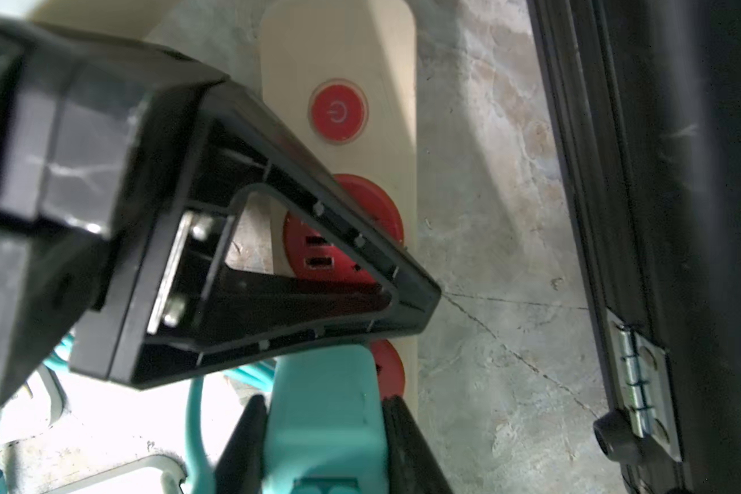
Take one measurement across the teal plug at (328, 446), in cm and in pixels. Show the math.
Physical span ~ 2.4 cm
Endpoints: (264, 446), (387, 446)
Span in pixels = 387 - 264 = 123 px
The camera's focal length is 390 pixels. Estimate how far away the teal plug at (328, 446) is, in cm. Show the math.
Distance = focal length * physical span / span in pixels = 390 * 2.4 / 123 = 7.6 cm
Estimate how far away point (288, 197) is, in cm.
8.6
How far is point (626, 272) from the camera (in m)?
0.10
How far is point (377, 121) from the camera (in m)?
0.11
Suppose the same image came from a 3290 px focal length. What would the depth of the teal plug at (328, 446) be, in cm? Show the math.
Distance = focal length * physical span / span in pixels = 3290 * 2.4 / 123 = 64.2 cm
